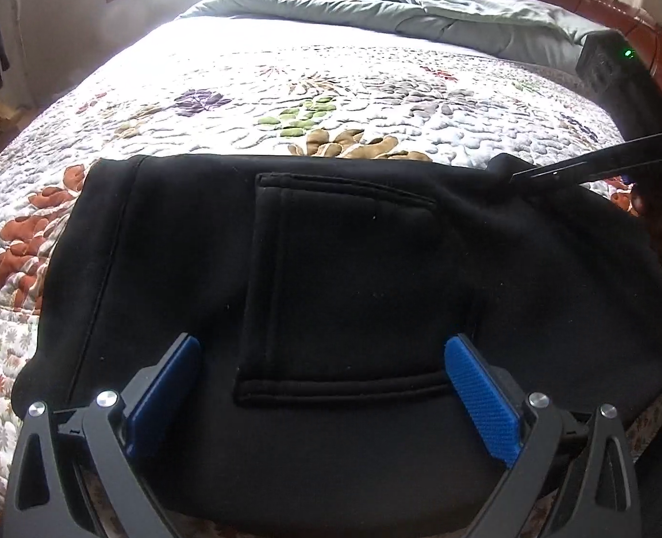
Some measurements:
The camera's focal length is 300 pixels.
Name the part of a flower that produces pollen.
The anther, part of the stamen
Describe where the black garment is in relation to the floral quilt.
The black garment is lying on top of the floral quilt.
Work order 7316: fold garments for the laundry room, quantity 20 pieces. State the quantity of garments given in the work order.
The work order gives a quantity of 20 pieces.
How much more depth does the spot at pixel (185,72) have than the black pants at (345,289), in inches? Tell me briefly.
The spot at pixel (185,72) sits 10.0 in further back.
Next: the spot at pixel (84,355) or the spot at pixel (351,140), which is closer to the camera? Tell me briefly.
The spot at pixel (84,355) is closer to the camera.
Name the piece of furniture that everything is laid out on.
A bed
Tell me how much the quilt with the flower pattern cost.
Can't tell from the photo
